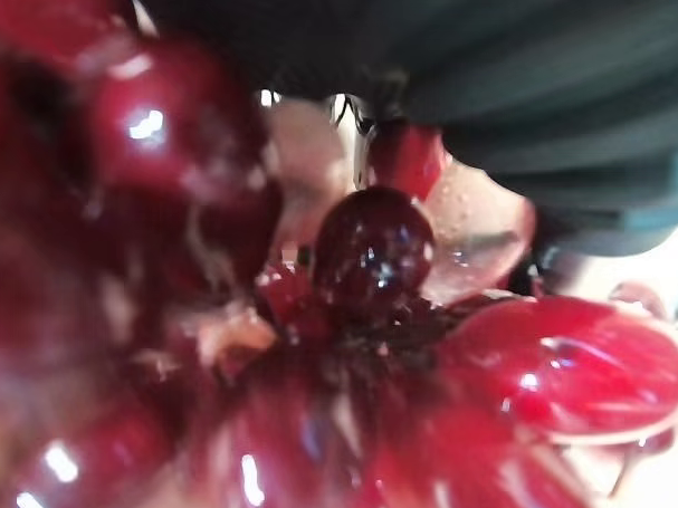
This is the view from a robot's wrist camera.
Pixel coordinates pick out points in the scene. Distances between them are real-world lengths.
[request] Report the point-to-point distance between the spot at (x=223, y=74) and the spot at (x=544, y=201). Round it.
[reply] 9 cm
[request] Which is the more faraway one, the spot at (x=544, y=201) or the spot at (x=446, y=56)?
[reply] The spot at (x=544, y=201)
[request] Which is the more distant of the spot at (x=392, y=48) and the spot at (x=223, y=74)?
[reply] The spot at (x=223, y=74)
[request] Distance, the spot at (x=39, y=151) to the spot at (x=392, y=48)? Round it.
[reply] 8 cm
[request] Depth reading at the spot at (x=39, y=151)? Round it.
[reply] 8 cm
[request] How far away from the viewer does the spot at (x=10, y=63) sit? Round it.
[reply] 7 cm
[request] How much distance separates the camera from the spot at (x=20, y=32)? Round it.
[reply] 7 cm
